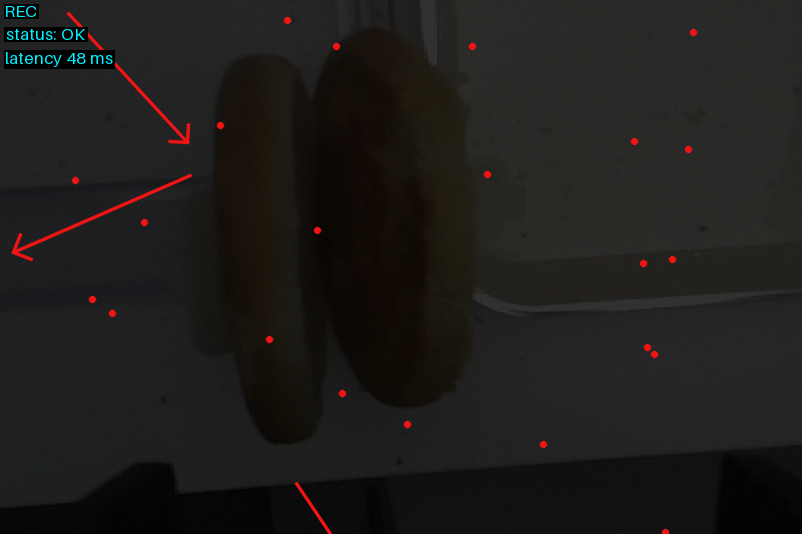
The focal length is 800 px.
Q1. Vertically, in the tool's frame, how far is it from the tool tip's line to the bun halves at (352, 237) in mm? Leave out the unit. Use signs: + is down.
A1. -19

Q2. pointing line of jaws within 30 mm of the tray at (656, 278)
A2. No

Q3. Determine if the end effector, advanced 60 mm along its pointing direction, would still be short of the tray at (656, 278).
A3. Yes

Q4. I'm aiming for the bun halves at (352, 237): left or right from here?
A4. left

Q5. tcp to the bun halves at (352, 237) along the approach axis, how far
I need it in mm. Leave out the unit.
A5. 91

